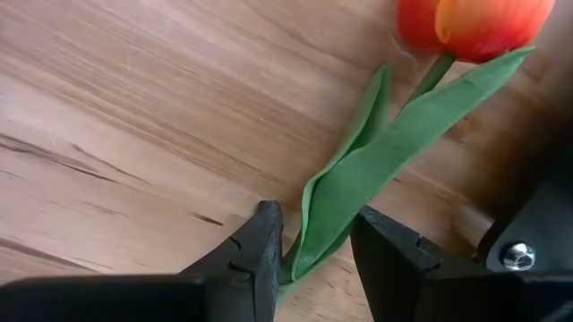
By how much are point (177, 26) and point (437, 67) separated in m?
0.08

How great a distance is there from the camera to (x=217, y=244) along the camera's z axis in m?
0.11

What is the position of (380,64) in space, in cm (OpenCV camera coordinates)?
(2.9, -3.2, 9.6)

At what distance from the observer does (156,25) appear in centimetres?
8.8

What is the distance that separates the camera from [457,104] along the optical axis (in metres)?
0.07

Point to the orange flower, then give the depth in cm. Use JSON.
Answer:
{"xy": [479, 21], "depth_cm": 6.9}

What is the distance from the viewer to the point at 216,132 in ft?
0.32

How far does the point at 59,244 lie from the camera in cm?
10.5

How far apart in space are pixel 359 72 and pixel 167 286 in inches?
3.33

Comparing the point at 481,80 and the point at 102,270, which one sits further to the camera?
the point at 102,270

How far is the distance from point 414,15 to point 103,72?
95 millimetres

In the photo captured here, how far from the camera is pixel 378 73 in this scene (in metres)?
0.10

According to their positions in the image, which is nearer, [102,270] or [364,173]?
[364,173]

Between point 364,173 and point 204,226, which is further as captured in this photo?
point 204,226

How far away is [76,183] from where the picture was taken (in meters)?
0.10

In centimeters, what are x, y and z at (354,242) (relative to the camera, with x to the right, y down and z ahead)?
(2.1, 2.7, 9.7)

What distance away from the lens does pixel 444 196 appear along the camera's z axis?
112 mm

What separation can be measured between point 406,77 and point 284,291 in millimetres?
94
